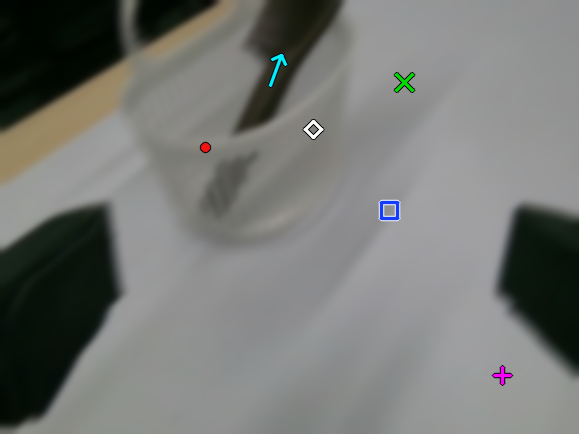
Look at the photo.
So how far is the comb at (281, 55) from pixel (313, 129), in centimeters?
~6.4 cm.
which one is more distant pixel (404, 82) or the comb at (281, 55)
Pixel (404, 82).
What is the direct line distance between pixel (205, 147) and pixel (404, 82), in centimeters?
~23.5 cm.
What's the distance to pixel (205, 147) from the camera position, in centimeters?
~17.3 cm.
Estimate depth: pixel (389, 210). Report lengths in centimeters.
~25.9 cm.
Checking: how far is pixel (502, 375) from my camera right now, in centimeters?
~19.4 cm.
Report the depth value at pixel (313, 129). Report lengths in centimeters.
~20.1 cm.
